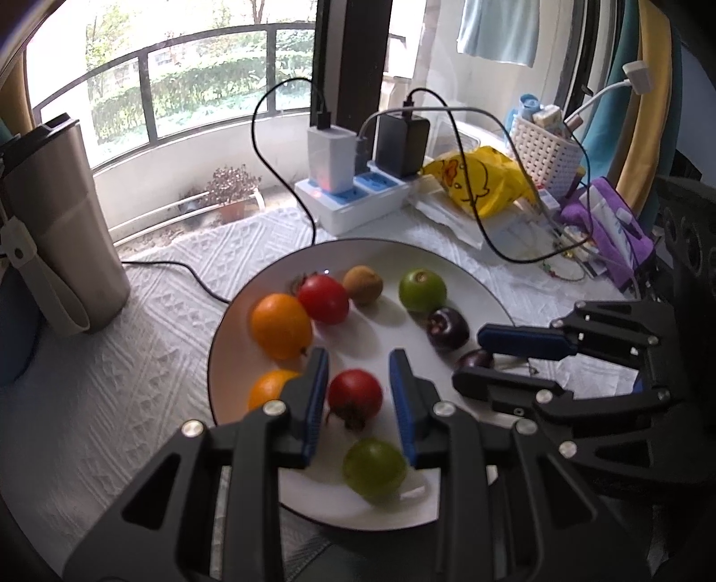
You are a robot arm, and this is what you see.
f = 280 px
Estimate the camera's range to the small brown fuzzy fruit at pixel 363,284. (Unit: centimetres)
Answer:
17.3 centimetres
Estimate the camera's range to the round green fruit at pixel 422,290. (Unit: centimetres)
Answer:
16.5 centimetres
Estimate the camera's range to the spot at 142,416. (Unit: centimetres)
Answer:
11.6 centimetres
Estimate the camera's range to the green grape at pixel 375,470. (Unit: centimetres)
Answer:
9.5 centimetres
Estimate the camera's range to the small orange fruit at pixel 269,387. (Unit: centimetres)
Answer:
11.2 centimetres
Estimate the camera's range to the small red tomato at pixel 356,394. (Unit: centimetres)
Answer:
11.3 centimetres
